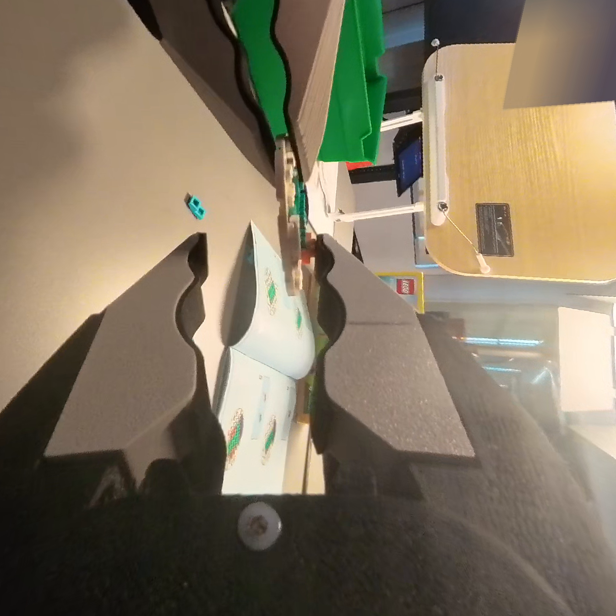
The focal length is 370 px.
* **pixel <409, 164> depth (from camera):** 1.639 meters
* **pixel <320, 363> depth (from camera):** 0.083 meters
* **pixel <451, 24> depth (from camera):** 1.178 meters
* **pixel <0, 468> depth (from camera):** 0.058 meters
